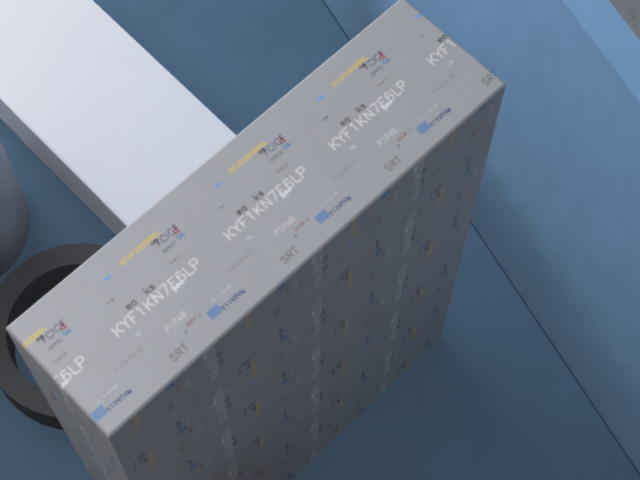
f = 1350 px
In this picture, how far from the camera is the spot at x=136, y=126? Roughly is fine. 77 cm
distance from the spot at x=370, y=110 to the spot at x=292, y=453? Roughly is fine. 24 cm
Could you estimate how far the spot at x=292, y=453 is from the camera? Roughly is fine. 68 cm
